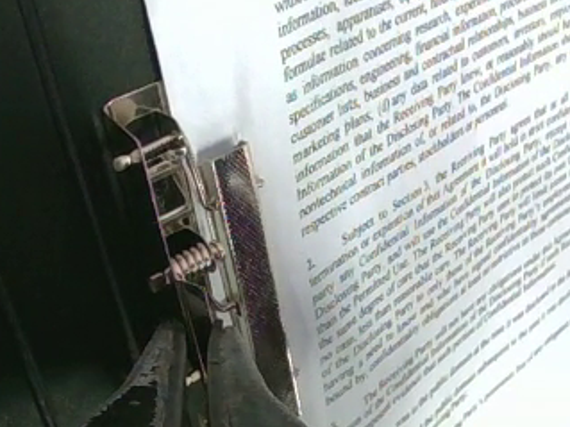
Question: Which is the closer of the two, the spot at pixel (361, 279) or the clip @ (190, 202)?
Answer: The clip @ (190, 202)

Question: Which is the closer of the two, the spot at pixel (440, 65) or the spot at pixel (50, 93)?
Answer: The spot at pixel (50, 93)

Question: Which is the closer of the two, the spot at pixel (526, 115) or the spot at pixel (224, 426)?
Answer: The spot at pixel (224, 426)

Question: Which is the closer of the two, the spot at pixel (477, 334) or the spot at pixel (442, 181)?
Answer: The spot at pixel (442, 181)

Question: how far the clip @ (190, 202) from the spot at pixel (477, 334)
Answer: 5.2 inches

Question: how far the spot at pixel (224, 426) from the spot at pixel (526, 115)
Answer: 6.2 inches

